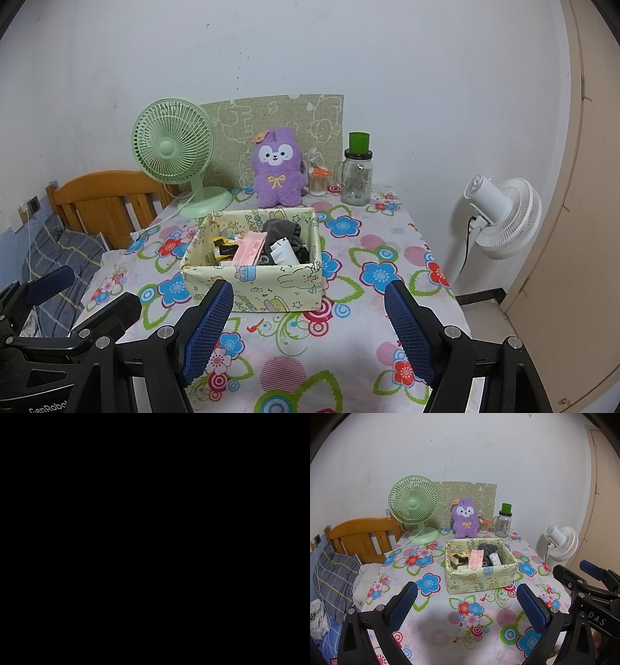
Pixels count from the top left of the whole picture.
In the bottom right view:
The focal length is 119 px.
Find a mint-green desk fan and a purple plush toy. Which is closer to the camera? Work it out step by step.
Mint-green desk fan: at (415, 506), depth ≈ 41.8 cm
Purple plush toy: at (464, 518), depth ≈ 59.3 cm
Comparison: 41.8 < 59.3
Answer: mint-green desk fan
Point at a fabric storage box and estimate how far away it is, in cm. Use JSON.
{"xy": [480, 578], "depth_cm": 29.4}
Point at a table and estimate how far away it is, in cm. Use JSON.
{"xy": [434, 609], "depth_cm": 28.4}
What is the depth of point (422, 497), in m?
0.415
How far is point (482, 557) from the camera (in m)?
0.353
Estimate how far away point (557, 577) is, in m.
0.111
